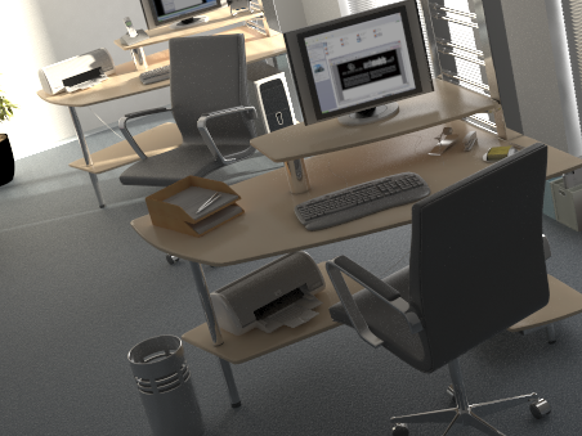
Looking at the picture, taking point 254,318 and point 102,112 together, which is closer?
point 254,318

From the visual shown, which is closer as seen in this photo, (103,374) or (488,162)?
(488,162)

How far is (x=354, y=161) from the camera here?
4526mm

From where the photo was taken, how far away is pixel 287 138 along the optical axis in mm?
4481

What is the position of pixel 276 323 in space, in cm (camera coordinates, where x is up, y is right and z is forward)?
(-40, -6, 437)

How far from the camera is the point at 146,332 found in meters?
5.24

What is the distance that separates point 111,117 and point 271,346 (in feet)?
15.4

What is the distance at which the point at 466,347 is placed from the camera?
138 inches

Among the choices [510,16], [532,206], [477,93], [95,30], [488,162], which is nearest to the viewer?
[532,206]

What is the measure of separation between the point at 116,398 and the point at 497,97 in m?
1.97

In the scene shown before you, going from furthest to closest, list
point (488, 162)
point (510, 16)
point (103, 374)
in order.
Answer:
point (510, 16) → point (103, 374) → point (488, 162)

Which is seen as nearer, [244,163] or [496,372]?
[496,372]

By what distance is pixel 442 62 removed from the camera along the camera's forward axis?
4687 mm

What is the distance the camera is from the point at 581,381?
4.09 meters

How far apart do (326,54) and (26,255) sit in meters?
2.87

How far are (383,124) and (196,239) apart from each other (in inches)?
33.4

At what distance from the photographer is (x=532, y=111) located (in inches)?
234

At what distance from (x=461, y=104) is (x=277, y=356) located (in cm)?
129

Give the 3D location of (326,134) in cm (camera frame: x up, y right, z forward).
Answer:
(32, 14, 441)

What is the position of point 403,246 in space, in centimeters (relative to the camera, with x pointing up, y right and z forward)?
(-13, 53, 545)

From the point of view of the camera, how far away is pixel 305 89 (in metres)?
4.37

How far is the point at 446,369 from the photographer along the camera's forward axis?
4.36m

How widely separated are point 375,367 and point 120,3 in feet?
15.5
